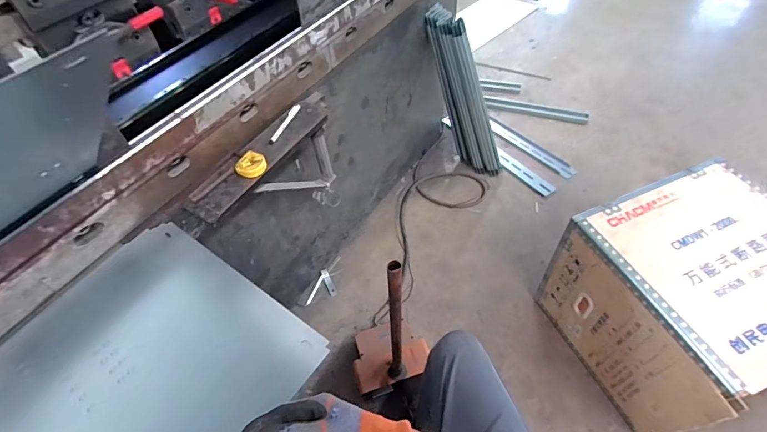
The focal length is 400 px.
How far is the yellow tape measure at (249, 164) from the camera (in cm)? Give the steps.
Endpoints: (234, 166), (268, 166)
Actual span ≈ 7.4 cm
Span in pixels = 268 − 234 = 34 px
Depth = focal length × actual span ÷ span in pixels = 400 × 7.4 ÷ 34 = 87.1 cm
